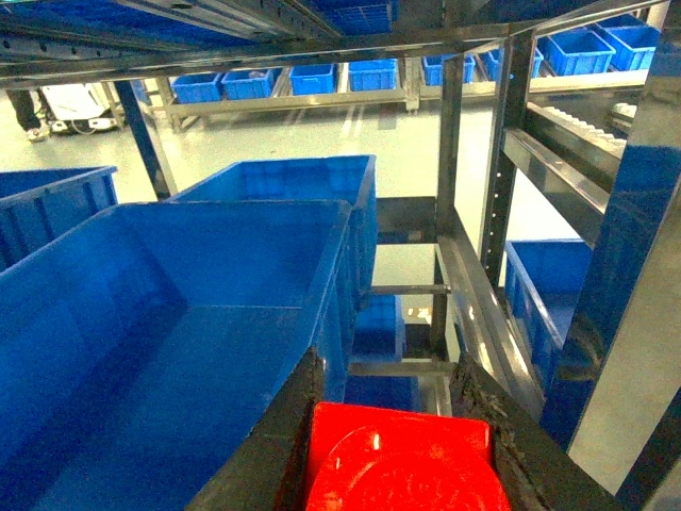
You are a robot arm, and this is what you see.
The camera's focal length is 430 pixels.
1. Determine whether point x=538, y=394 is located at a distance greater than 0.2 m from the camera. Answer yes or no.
Yes.
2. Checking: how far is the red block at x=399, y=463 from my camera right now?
Around 0.065 m.
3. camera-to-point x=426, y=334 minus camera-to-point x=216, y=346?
Around 0.713 m.
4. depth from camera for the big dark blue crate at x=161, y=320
Around 0.601 m.
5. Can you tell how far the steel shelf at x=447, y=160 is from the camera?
Around 0.909 m.
